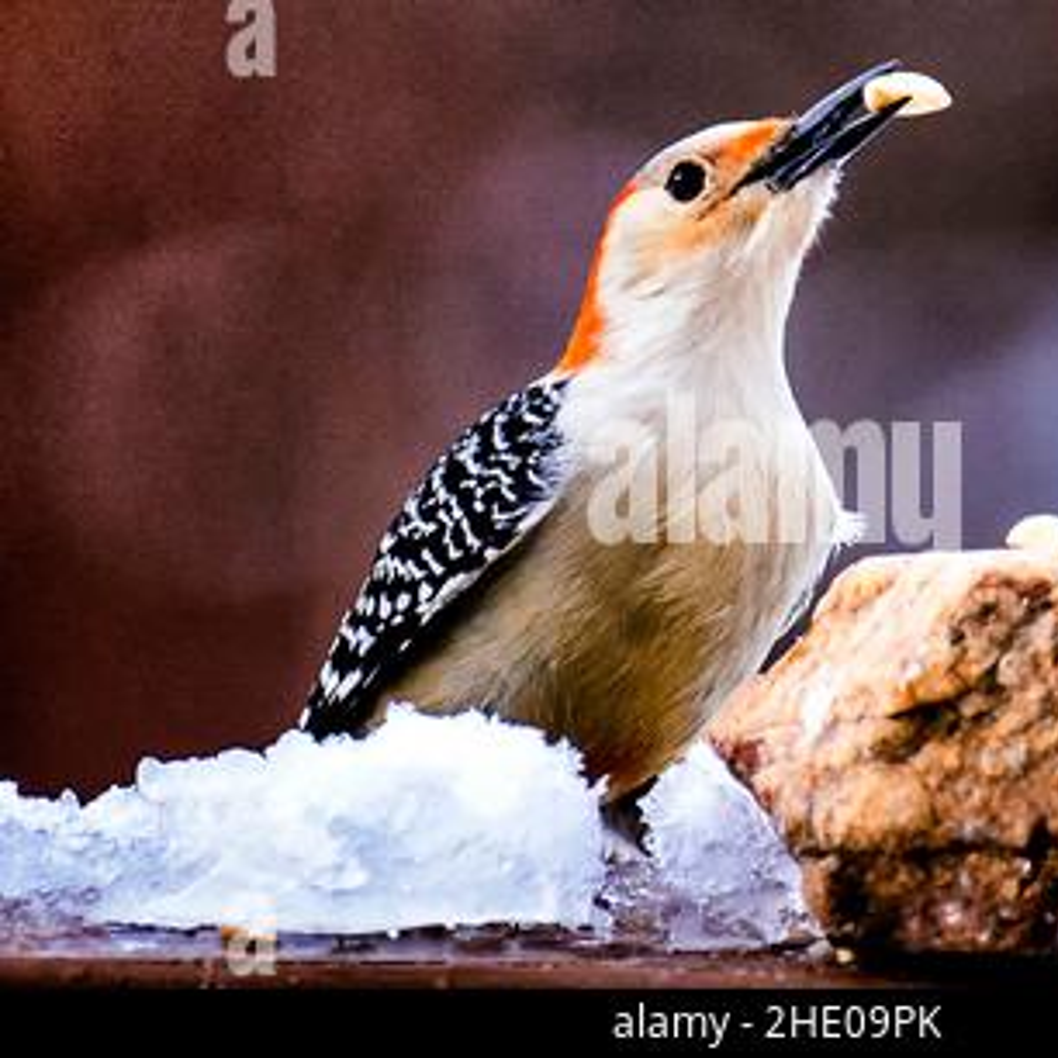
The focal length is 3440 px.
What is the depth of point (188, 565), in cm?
91.1
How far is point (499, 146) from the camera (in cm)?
87.8
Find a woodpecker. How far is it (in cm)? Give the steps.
Pixel: (544, 478)
Endpoints: (496, 713), (883, 63)
Size in the image = sqrt((883 - 496)**2 + (713 - 63)**2) = 756 px
Real size ~ 18.5 cm
Depth = focal length * real size / size in the image = 3440 * 18.5 / 756 = 84.2 cm
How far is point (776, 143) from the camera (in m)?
0.841
